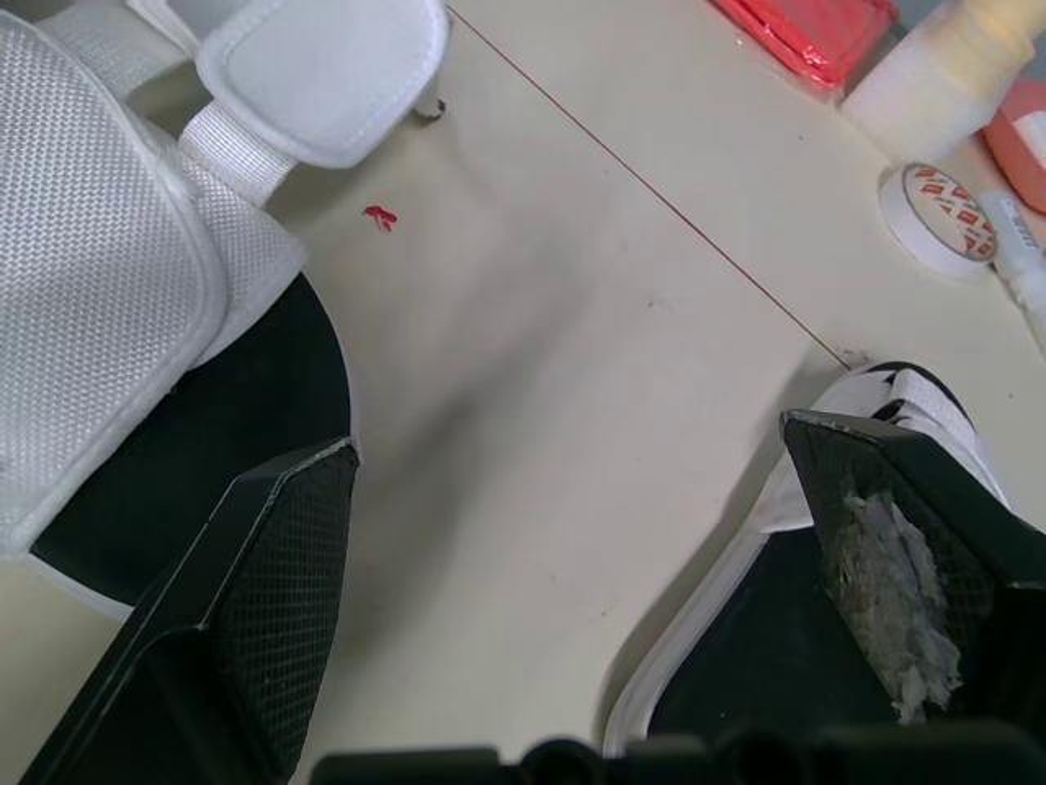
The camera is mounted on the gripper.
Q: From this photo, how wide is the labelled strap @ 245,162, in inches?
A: 0.5
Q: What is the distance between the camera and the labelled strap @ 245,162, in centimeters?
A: 15.1
